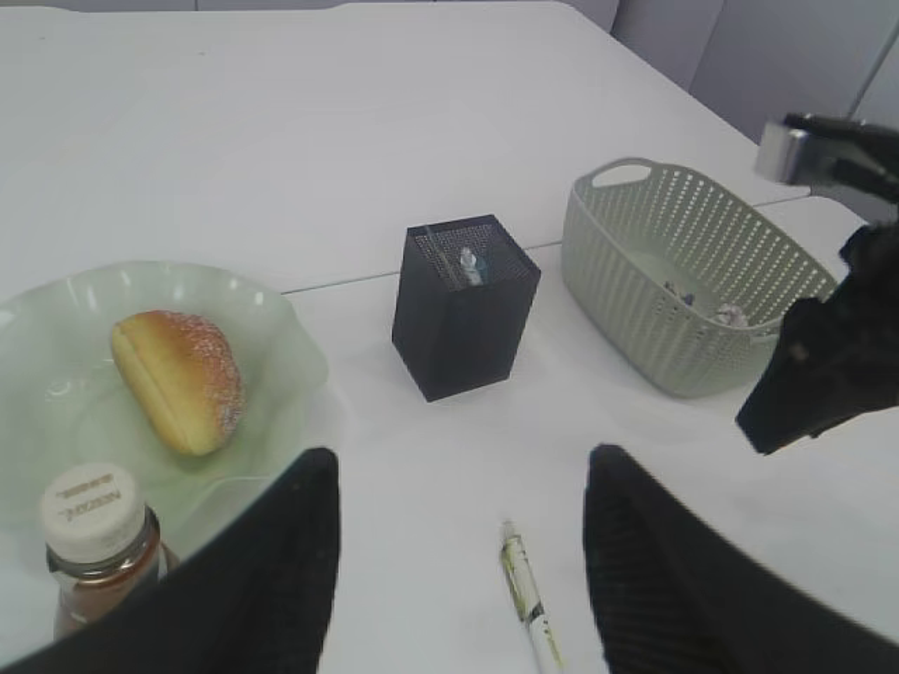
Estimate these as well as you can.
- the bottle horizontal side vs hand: left
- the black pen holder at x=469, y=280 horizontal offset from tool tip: right: 0.8cm
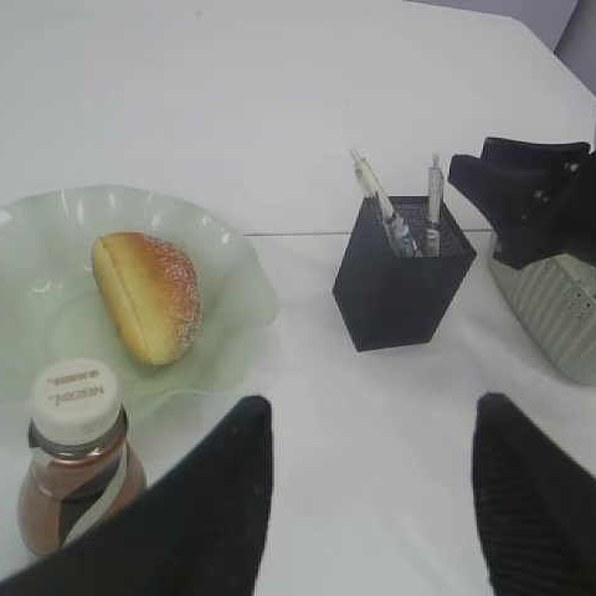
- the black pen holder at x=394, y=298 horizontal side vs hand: right
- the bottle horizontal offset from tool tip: left: 11.8cm
